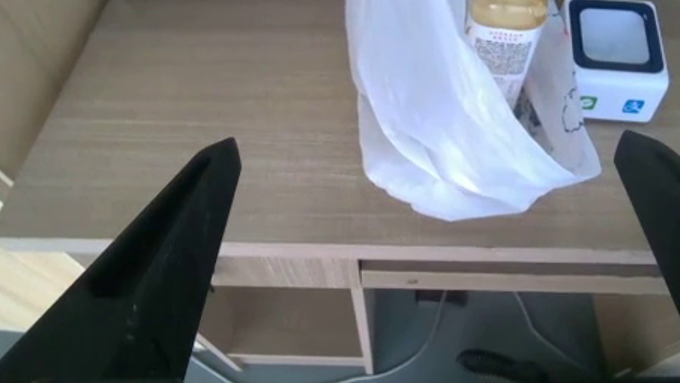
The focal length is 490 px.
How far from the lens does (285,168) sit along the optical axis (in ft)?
1.54

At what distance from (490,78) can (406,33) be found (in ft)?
0.28

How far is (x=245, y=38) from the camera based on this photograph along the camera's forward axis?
22.51 inches

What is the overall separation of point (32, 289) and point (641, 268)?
2.796ft

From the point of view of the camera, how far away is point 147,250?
0.317 feet

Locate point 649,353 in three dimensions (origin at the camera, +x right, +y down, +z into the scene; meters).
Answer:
(0.558, 0.294, 0.866)

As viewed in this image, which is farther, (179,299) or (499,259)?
(499,259)

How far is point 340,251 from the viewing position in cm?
42.8

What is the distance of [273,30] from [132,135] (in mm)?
197

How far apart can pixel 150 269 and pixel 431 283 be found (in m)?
0.48

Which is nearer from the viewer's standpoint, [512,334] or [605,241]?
[605,241]

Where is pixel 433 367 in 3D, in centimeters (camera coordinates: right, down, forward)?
(19.6, 36.9, 104.3)

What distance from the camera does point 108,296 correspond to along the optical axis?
86 mm

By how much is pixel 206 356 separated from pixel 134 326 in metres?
1.09

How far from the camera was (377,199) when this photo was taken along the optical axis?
1.463ft

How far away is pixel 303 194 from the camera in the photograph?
17.80 inches

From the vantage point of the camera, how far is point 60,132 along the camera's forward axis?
1.674 feet

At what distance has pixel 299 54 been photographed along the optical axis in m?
0.55

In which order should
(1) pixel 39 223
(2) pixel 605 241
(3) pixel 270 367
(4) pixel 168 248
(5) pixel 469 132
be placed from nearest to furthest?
(4) pixel 168 248 < (5) pixel 469 132 < (2) pixel 605 241 < (1) pixel 39 223 < (3) pixel 270 367

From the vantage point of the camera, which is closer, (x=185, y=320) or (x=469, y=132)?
(x=185, y=320)

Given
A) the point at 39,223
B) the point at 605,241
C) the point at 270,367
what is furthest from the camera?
the point at 270,367

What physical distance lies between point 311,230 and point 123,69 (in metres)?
0.29

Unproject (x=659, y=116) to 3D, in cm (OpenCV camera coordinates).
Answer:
(32.8, -7.7, 48.3)
